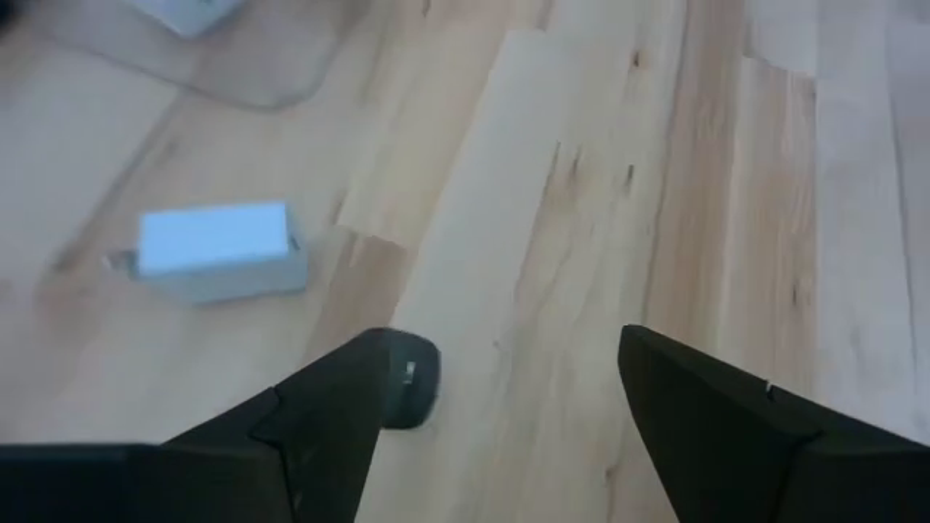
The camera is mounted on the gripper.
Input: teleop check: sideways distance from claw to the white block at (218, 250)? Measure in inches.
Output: That's 3.6 inches left.
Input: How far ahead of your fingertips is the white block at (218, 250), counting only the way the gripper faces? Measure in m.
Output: Roughly 0.049 metres ahead of the tips.
